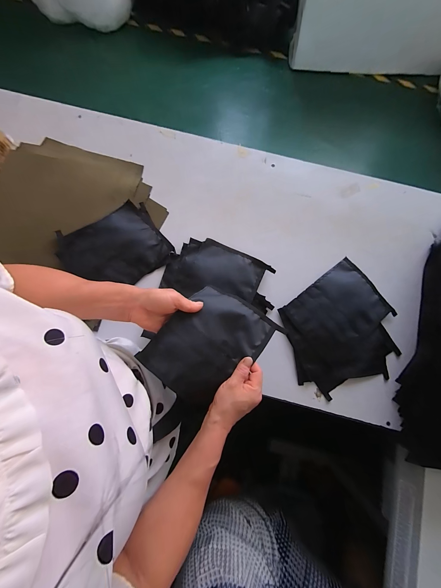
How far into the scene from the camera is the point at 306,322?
1.650ft

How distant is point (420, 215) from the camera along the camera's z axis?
55.0cm

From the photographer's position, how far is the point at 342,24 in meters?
1.446

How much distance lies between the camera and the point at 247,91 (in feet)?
5.100

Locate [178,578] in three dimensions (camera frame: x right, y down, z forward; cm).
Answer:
(-9.1, 62.5, 49.9)

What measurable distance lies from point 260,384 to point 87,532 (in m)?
0.259

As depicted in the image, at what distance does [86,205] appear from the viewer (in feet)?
1.677

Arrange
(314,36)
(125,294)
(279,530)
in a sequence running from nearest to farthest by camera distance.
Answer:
(125,294) < (279,530) < (314,36)

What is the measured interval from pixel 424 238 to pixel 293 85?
1725mm

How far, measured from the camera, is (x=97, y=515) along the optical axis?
17.5 cm

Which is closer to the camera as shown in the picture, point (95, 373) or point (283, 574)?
point (95, 373)

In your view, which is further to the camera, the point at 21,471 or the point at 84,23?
the point at 84,23

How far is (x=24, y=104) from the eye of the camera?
1.948 feet

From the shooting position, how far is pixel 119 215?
0.516 meters

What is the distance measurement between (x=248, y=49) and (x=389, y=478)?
2.466 metres

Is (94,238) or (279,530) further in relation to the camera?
(279,530)

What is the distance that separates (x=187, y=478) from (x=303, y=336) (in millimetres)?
335

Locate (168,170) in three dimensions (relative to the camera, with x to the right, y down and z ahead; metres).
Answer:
(-0.130, -0.308, 0.567)

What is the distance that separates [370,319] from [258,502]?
1.955 feet

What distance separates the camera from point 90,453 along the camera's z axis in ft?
0.628

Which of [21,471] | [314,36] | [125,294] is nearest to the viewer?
[21,471]

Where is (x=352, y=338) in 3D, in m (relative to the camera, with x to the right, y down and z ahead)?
(0.283, 0.096, 0.486)

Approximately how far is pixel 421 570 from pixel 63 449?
0.799 m
